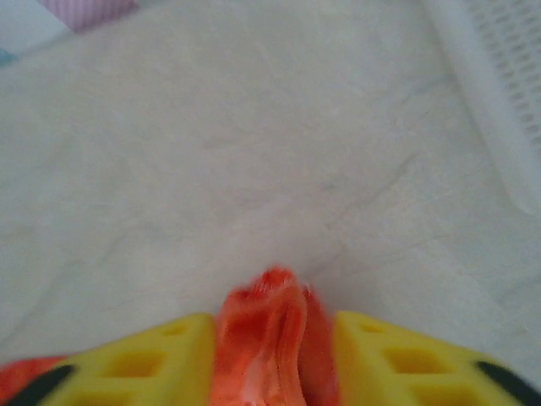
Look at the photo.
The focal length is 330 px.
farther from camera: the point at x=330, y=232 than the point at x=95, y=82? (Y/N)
N
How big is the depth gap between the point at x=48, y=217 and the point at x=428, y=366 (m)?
That's about 0.290 metres.
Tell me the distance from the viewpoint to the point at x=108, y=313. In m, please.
It's 0.321 metres away.
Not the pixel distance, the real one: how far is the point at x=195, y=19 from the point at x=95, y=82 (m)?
It comes to 0.133 metres.
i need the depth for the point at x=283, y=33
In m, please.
Looks like 0.324 metres.
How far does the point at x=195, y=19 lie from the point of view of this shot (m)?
0.353 metres.
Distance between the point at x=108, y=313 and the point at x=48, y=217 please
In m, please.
Roughly 0.129 metres in a straight line.
